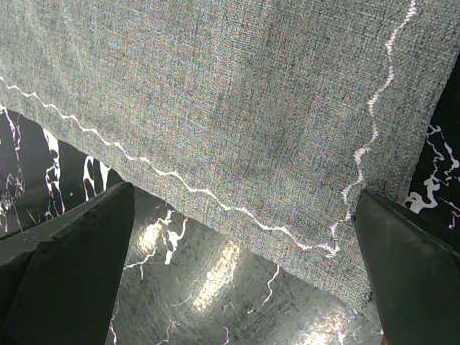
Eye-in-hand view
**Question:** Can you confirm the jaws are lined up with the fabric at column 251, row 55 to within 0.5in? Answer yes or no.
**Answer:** no

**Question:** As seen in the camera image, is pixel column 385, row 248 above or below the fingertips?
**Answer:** below

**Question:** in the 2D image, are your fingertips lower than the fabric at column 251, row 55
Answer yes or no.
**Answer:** yes

